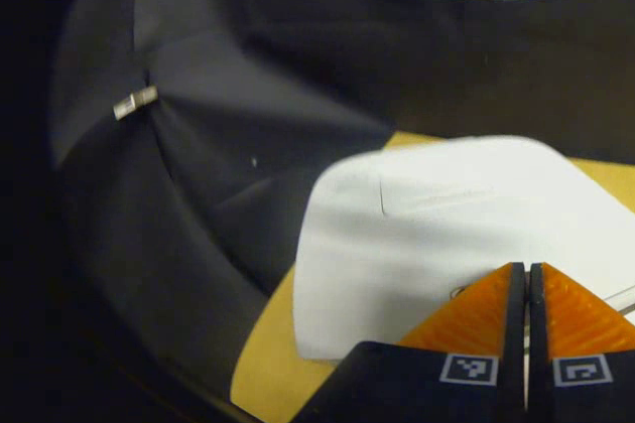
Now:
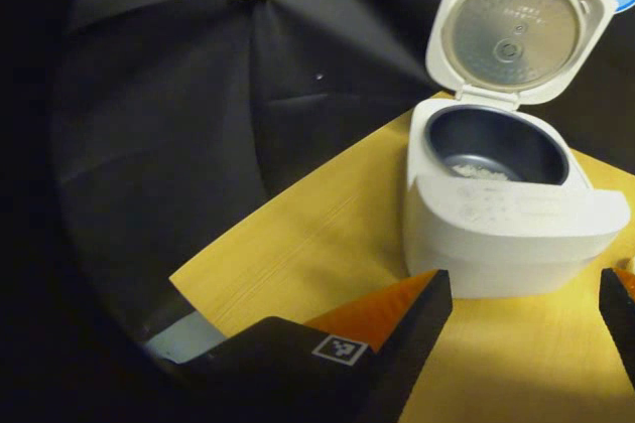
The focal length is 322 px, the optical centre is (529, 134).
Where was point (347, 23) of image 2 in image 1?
[253, 91]
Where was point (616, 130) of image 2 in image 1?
[626, 130]
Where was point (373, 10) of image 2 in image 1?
[274, 66]
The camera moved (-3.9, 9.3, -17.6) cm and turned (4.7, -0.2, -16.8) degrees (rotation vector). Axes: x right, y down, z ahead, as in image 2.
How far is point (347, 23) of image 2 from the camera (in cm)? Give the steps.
Match in image 1: (253, 91)
Lens distortion: too large to triangulate
Depth by eye ≈ 60.5 cm
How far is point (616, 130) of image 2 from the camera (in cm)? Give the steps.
Match in image 1: (626, 130)
Lens distortion: small
With the camera's turn undone = (626, 130) rotated by (-4.7, 0.2, 16.8) degrees = (621, 185)
Parallax in y = 185 − 130 = 55 px
Pixels from centre = 185 − 134 = 51 px
Depth = (focal length × move down − pixels from centre × move ahead) ÷ parallax = (322 × 9.3 − 51 × (-17.6)) ÷ 55 = (2994.6 − (-897.6)) ÷ 55 = 3892.2 ÷ 55 = 70.8 cm
